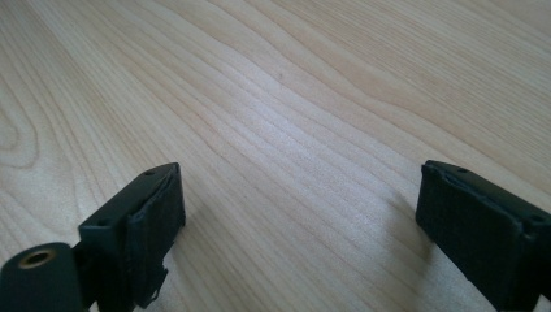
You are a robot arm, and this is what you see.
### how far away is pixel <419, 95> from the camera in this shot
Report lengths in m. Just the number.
0.129

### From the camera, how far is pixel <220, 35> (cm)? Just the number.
14.7

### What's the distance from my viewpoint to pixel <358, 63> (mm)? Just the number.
138

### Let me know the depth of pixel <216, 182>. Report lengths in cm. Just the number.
10.8

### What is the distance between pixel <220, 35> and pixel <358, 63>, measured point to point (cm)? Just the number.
7.2

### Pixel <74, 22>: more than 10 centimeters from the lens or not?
yes

